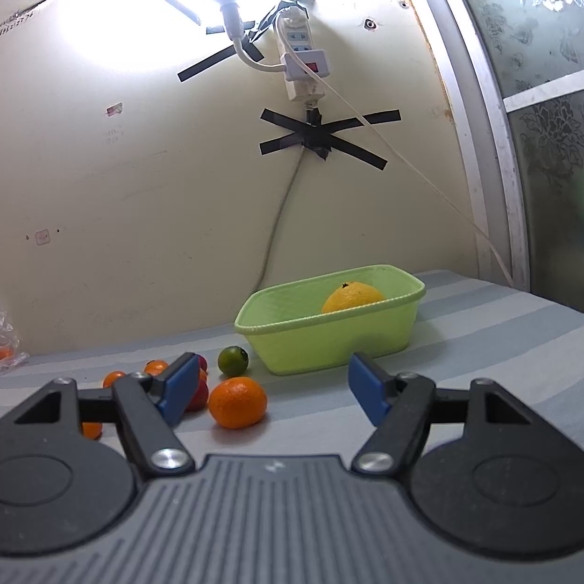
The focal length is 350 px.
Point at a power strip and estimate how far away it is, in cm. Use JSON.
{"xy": [304, 56], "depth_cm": 43.3}
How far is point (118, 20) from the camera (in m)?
0.47
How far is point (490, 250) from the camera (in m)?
0.52
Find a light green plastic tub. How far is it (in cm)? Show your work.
Location: (281, 324)
Edge pixels: (246, 338), (419, 302)
Span in the image = √((419 - 246)² + (338 - 302)²) = 177 px
Physical span ≈ 15.1 cm
Distance = focal length × physical span / span in the image = 350 × 15.1 / 177 = 29.9 cm
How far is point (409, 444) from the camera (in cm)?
6.2
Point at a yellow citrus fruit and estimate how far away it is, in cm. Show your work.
Location: (353, 296)
Edge pixels: (325, 300), (377, 289)
Span in the image = √((377 - 325)² + (300 - 289)²) = 53 px
Physical span ≈ 4.9 cm
Distance = focal length × physical span / span in the image = 350 × 4.9 / 53 = 32.4 cm
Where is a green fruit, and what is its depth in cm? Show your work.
Location: (232, 361)
Edge pixels: (217, 365), (248, 358)
Span in the image = √((248 - 217)² + (365 - 358)²) = 32 px
Physical span ≈ 3.2 cm
Distance = focal length × physical span / span in the image = 350 × 3.2 / 32 = 35.0 cm
